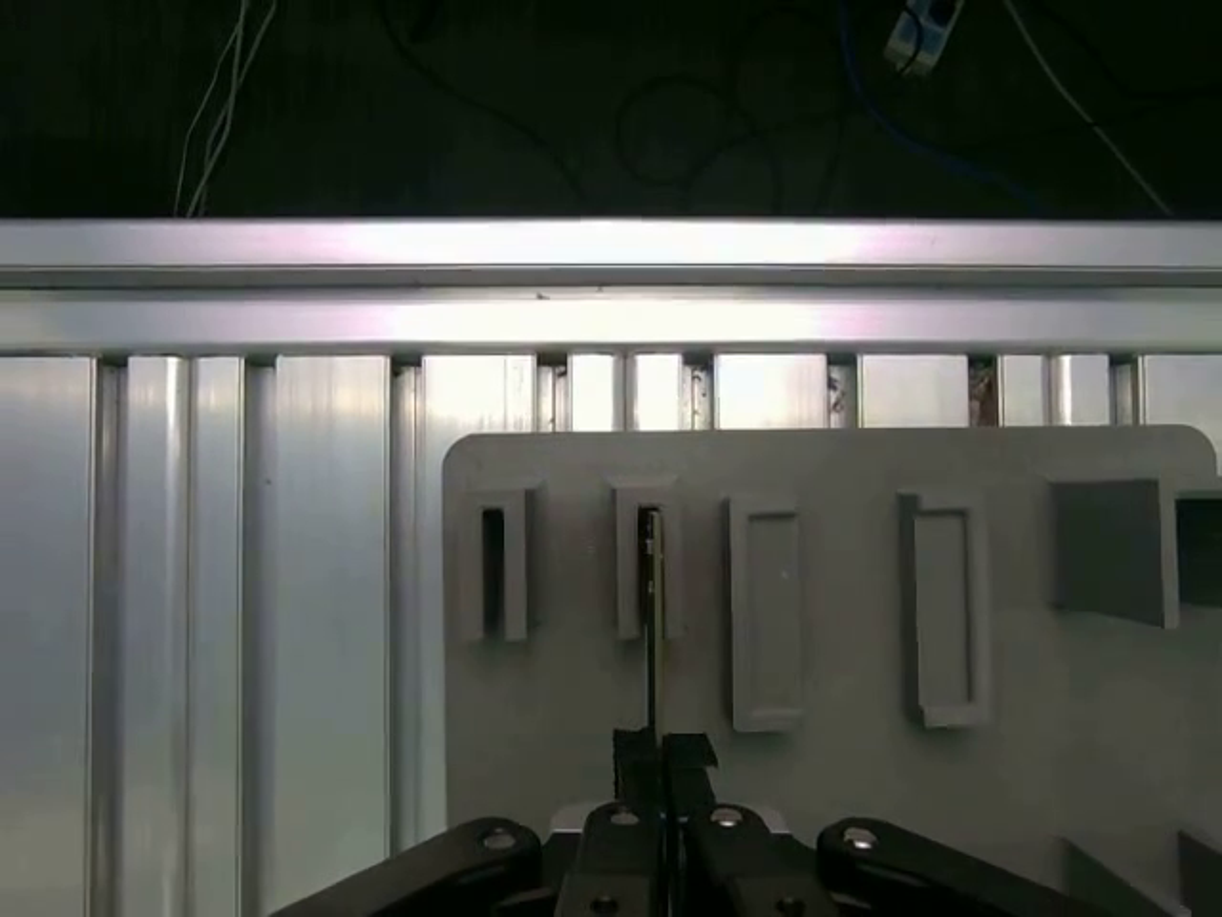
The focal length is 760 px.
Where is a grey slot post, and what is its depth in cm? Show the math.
Position in the image: (944, 539)
Edges: (943, 491), (948, 726)
Span in the image = √((948 − 943)² + (726 − 491)²) = 235 px
True span ≈ 5.8 cm
Depth = focal length × true span ÷ span in the image = 760 × 5.8 ÷ 235 = 18.8 cm
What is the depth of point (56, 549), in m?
0.20
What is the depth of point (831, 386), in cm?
20.9
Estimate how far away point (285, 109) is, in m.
1.05
